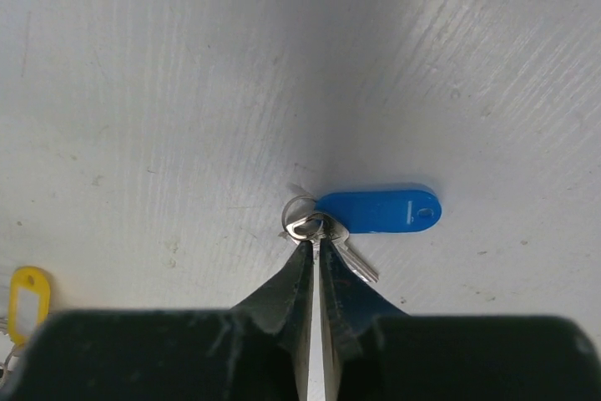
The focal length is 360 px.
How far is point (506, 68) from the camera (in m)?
0.10
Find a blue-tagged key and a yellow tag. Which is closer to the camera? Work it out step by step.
Blue-tagged key: at (397, 210), depth ≈ 13.8 cm
Yellow tag: at (29, 300), depth ≈ 19.8 cm
Depths: 13.8 < 19.8
Closer: blue-tagged key
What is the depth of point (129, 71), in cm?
11.1
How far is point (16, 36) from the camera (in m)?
0.11
